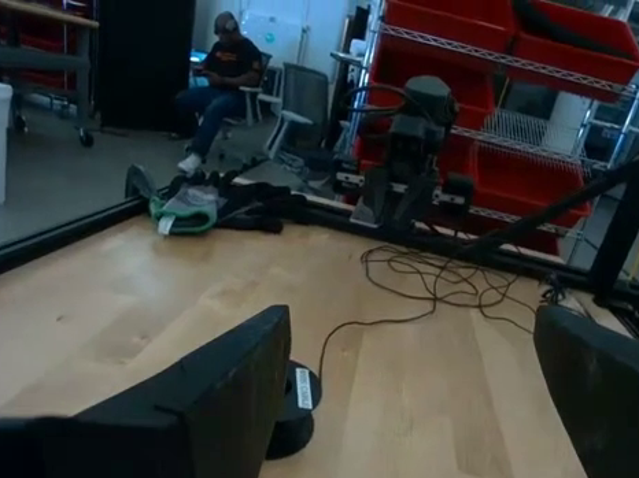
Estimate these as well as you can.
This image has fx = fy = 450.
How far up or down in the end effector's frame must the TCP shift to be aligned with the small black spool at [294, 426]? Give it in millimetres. down 151
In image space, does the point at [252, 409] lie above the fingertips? no
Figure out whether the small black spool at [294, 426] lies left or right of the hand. left
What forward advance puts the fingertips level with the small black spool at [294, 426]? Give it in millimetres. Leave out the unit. 135
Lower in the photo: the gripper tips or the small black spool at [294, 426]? the small black spool at [294, 426]
